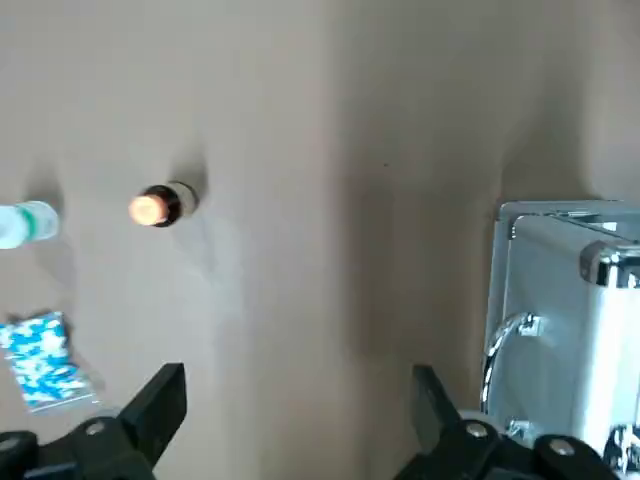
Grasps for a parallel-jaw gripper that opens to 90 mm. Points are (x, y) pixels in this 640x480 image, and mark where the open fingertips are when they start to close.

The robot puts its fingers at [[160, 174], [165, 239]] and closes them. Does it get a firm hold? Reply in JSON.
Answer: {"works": true}

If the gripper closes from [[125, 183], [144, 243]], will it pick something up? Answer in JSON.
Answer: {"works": false, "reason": "slips"}

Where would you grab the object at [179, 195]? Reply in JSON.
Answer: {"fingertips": [[152, 176], [172, 235]]}

